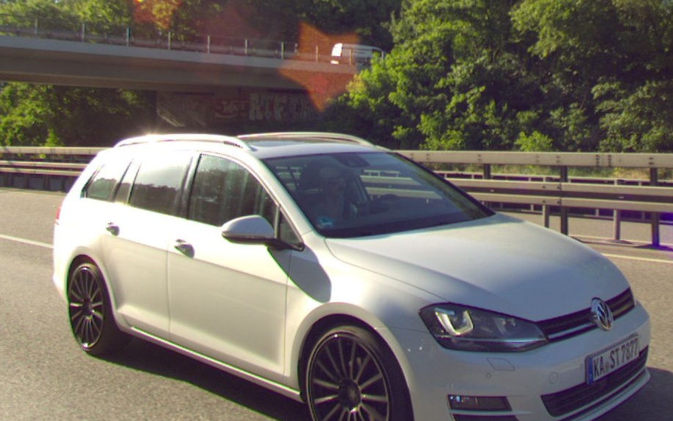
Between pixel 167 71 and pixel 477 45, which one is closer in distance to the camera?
pixel 477 45

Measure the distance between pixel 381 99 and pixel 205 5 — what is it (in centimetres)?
3056

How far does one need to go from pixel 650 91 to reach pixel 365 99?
580 inches

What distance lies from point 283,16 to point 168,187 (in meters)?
57.6

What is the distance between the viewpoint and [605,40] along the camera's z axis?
91.7ft

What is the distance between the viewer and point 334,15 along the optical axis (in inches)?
2617

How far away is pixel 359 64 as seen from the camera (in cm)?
4496

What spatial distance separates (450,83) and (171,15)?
110 feet

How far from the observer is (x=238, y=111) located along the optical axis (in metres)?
50.7

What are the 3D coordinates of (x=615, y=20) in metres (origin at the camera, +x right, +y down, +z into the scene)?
(11.34, -7.45, 28.29)

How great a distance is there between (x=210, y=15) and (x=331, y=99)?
78.1 ft

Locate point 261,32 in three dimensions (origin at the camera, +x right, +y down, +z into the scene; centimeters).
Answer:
(-636, -1462, 6186)

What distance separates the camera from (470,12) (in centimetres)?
3226

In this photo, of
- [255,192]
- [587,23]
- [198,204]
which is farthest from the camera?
[587,23]

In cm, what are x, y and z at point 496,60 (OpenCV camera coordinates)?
(801, -723, 3566)

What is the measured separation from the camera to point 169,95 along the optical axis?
55786 millimetres

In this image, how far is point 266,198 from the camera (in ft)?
19.6

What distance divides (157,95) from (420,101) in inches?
1257

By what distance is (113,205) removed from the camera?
7021 mm

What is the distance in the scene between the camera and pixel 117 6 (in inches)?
2267

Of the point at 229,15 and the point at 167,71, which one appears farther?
the point at 229,15

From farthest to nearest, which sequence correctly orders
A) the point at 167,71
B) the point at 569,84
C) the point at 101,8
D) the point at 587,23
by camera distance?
the point at 101,8
the point at 167,71
the point at 569,84
the point at 587,23

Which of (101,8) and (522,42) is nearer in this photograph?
(522,42)
